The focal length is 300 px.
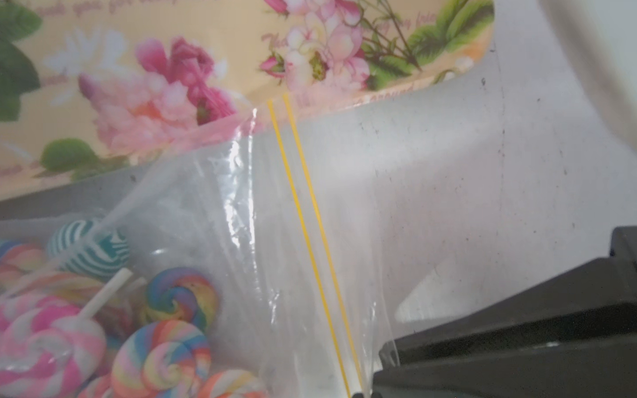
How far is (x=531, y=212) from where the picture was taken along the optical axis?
0.441 ft

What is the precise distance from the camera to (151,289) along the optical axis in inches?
4.23

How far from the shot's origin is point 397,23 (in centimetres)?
12.4

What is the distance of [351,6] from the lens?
12.4cm

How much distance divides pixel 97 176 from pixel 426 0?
139 millimetres

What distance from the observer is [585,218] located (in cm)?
13.7

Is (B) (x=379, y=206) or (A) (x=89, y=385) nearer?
(A) (x=89, y=385)

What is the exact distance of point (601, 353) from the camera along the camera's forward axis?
0.188 ft

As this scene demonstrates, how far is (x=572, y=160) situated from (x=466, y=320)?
0.343 ft

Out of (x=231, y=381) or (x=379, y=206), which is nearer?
(x=231, y=381)

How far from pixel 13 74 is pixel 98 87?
2.5 centimetres

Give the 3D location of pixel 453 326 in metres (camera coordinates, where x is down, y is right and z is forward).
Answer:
(0.040, 0.045, 0.092)

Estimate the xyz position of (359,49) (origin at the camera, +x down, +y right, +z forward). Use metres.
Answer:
(-0.055, 0.017, 0.123)

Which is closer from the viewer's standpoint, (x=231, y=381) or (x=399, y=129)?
(x=231, y=381)

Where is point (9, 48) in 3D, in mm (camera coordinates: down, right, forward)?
(-46, -102, 113)

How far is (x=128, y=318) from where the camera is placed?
10.3cm

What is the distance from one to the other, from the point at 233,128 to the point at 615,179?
0.182 meters

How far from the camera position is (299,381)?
118mm

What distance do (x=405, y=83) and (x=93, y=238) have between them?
12.7 centimetres

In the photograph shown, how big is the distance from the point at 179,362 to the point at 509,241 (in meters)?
0.145

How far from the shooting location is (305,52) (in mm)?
123
